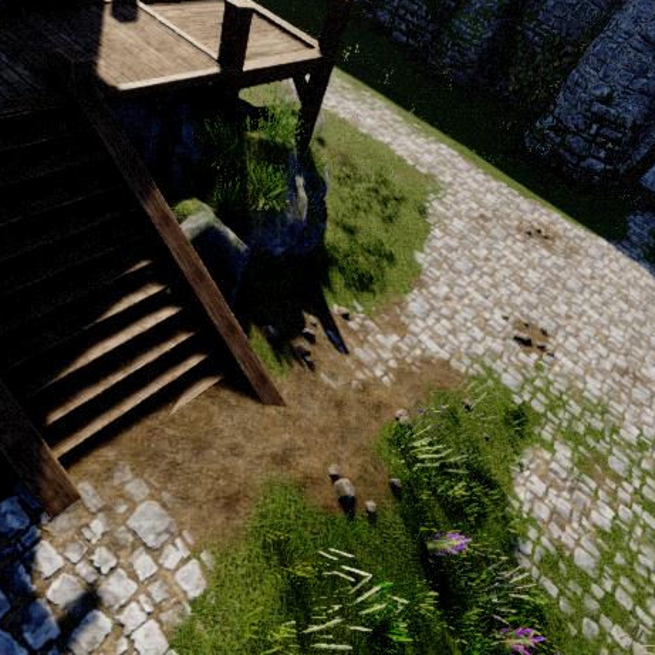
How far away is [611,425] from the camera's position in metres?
11.5

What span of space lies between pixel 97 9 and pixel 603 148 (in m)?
20.1

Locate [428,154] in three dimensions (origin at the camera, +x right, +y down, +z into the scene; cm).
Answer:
(372, -655, 1791)

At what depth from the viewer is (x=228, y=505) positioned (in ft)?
18.1

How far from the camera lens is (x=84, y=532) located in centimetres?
467

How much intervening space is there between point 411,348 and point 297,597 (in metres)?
6.58

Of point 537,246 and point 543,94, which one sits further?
point 543,94

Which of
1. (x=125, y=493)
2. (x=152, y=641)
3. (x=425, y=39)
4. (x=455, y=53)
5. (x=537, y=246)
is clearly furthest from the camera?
(x=425, y=39)

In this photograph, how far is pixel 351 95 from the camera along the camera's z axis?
19402mm

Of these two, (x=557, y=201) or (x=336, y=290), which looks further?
(x=557, y=201)

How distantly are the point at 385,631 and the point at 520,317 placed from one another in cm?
929

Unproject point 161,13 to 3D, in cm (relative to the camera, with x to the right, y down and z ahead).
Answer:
(-339, -633, 902)

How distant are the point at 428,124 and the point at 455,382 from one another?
13.4 meters

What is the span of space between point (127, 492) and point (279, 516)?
192 centimetres

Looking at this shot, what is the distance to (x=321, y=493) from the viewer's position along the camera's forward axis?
6401 mm

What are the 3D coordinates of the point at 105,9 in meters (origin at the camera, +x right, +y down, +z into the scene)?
(-4.09, -5.83, 8.08)

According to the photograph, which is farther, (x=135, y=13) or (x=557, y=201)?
(x=557, y=201)

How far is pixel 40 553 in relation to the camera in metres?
4.40

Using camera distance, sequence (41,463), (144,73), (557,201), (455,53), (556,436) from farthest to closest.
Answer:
1. (455,53)
2. (557,201)
3. (556,436)
4. (144,73)
5. (41,463)

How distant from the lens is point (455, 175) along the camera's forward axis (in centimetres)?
1739

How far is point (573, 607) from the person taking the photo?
8.27 m

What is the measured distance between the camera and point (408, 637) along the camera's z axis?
21.3 feet

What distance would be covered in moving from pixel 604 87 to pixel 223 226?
19.2m
